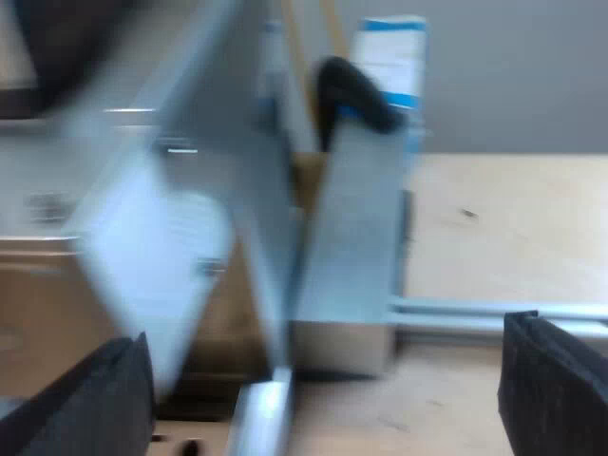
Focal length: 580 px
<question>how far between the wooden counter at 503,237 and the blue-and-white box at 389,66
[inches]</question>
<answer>10.3 inches.</answer>
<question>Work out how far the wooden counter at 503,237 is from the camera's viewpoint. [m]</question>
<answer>0.596 metres.</answer>
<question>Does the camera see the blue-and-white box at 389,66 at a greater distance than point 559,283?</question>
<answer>Yes.</answer>
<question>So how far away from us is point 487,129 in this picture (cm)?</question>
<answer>92.4 centimetres.</answer>
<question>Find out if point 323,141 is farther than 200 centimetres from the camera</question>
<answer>No.</answer>
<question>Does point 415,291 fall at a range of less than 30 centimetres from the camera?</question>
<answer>No.</answer>
